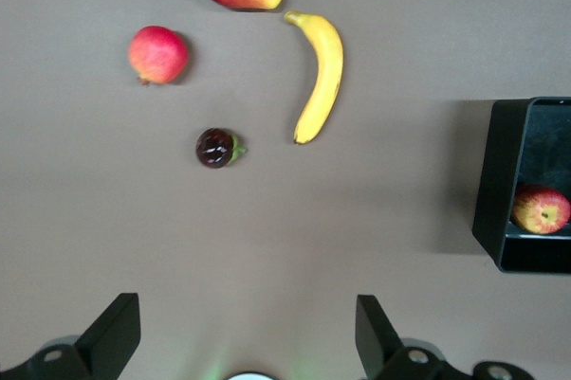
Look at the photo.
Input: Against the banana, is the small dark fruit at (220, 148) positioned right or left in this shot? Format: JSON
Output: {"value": "left"}
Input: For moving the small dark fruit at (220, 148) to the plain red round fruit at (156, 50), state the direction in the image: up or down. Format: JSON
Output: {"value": "up"}
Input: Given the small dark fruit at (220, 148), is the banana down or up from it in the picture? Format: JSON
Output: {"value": "up"}
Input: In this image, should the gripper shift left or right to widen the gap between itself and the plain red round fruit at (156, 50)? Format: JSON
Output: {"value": "right"}
